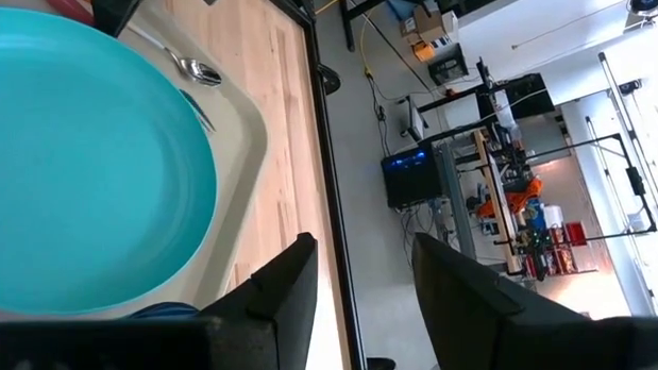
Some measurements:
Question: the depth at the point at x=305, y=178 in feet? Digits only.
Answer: 2.0

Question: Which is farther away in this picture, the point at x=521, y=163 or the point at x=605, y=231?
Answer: point at x=605, y=231

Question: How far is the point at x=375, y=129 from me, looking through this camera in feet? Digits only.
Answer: 10.9

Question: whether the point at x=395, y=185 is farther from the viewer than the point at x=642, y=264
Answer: No.

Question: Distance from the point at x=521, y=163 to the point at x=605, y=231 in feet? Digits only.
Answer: 6.4

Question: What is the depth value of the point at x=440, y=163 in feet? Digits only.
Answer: 9.5

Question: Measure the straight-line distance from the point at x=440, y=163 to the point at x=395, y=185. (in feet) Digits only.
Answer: 1.4

